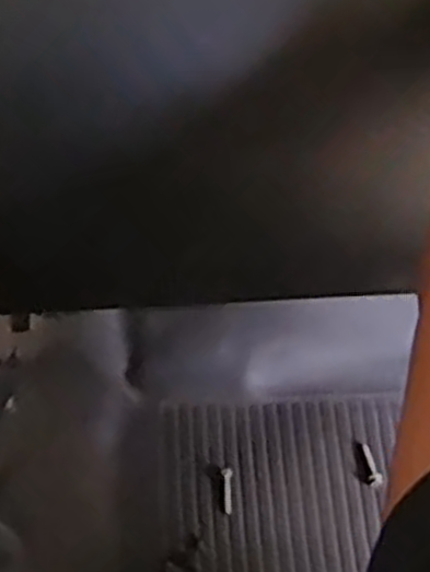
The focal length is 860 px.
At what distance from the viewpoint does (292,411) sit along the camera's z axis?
0.965m

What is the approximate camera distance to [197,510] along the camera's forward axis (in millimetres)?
914

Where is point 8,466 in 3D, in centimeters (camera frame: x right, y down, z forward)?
(-18.8, 16.4, 76.7)

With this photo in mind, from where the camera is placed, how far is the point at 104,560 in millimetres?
859

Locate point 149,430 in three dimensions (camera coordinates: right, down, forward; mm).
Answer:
(-73, 161, 952)

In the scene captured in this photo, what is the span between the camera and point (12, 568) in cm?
71.2

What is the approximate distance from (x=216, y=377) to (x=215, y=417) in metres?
0.045

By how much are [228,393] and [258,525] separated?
0.152 metres

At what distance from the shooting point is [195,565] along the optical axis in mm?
878

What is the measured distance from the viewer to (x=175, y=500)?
0.919 metres

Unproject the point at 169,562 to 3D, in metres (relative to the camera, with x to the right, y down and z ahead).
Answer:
(-0.047, 0.284, 0.878)

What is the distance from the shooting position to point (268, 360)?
99.0 centimetres

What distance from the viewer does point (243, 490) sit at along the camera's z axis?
92.7 cm

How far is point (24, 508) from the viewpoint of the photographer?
2.507ft
